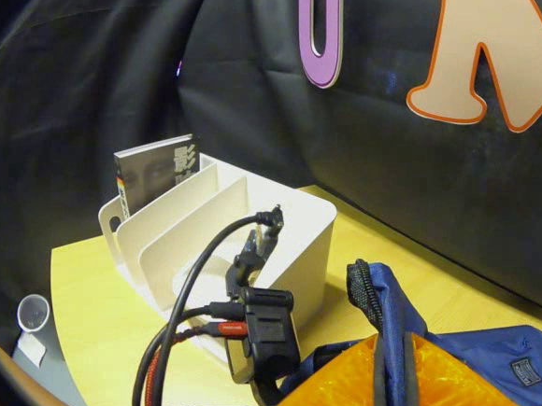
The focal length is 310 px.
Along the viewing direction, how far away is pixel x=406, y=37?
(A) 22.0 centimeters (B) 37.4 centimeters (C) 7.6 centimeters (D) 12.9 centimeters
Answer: B
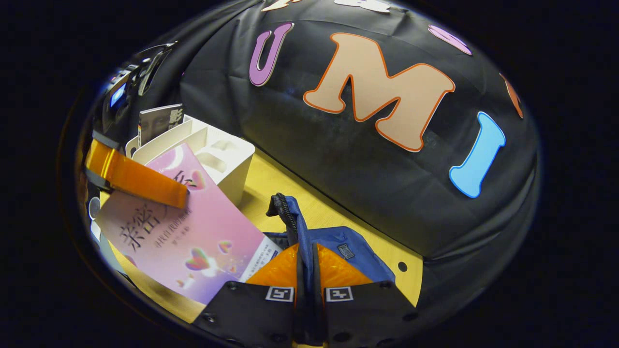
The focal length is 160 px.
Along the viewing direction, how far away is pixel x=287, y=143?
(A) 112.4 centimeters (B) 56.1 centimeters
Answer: B
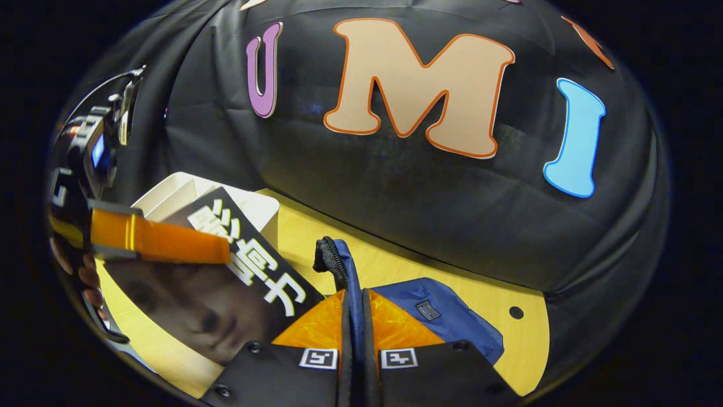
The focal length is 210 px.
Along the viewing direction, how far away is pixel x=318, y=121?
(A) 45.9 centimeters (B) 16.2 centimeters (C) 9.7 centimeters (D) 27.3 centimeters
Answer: A
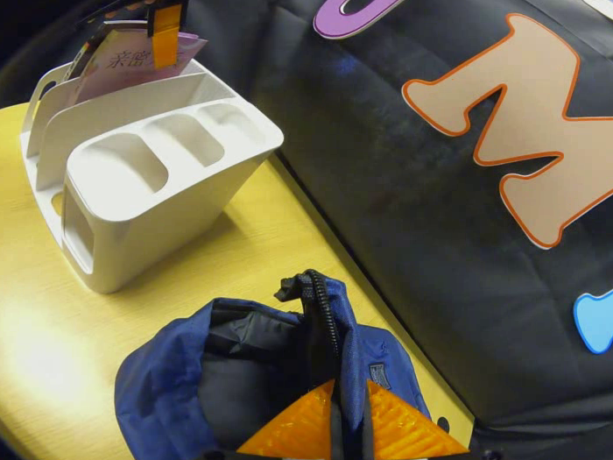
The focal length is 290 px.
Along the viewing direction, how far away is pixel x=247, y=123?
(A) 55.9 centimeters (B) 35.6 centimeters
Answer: B
